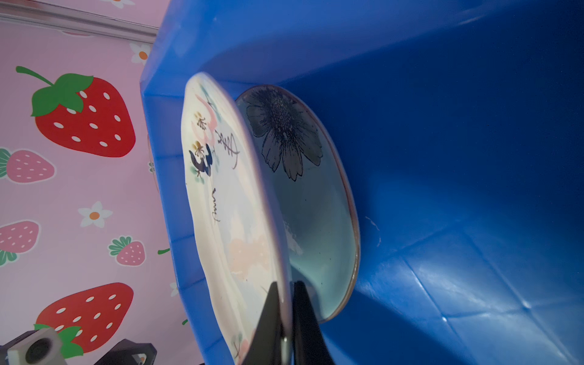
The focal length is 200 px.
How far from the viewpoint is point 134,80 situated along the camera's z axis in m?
0.534

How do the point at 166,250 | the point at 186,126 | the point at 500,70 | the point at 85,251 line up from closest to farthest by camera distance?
the point at 500,70 < the point at 186,126 < the point at 85,251 < the point at 166,250

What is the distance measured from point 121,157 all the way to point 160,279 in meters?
0.356

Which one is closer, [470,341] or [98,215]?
[470,341]

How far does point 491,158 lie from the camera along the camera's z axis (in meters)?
0.084

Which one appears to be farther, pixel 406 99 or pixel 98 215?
pixel 98 215

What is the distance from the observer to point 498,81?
3.09 inches

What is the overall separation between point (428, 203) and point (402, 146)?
0.030 m

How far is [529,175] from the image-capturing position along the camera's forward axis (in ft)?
0.252

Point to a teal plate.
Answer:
(315, 221)

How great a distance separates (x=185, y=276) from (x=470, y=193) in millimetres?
296

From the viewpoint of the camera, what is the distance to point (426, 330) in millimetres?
116

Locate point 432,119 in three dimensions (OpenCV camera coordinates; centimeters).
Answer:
(6.8, -2.6, 9.7)

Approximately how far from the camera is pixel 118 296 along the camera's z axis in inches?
22.08

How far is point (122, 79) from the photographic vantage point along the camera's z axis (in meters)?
0.519

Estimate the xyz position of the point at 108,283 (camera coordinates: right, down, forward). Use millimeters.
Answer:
(-480, 262, 543)

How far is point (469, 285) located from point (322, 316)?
84 millimetres

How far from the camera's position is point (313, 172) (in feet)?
0.429
